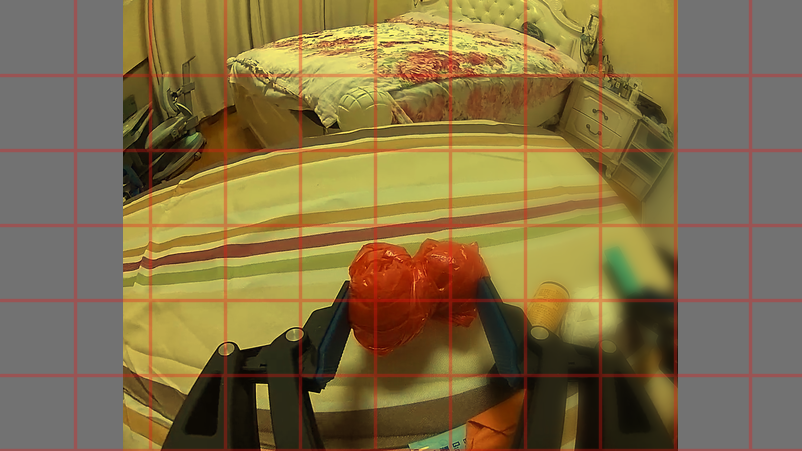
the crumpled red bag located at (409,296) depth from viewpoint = 9.6 centimetres.
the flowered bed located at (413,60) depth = 51.1 centimetres.
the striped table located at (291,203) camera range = 20.3 centimetres.
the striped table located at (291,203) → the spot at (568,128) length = 183.6 centimetres.
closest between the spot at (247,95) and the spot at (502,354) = The spot at (502,354).
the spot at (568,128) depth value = 135.4 centimetres.
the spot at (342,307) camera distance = 9.3 centimetres.
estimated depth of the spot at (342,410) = 10.5 centimetres.
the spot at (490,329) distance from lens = 8.9 centimetres.
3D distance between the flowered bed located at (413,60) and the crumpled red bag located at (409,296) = 59.9 centimetres.
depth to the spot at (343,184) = 21.7 centimetres.
